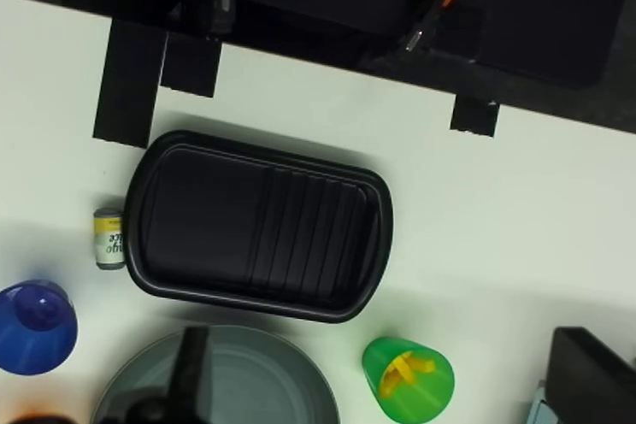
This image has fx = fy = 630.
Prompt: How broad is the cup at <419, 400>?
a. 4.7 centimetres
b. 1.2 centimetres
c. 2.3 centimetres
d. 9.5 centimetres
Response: d

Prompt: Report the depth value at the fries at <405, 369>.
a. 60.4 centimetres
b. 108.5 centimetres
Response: a

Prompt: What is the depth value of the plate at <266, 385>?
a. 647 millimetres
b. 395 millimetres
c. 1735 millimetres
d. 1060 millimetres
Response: a

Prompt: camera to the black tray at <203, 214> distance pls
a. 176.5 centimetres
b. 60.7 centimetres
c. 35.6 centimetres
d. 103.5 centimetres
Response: b

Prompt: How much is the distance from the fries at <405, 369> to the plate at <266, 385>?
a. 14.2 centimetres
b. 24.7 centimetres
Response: a

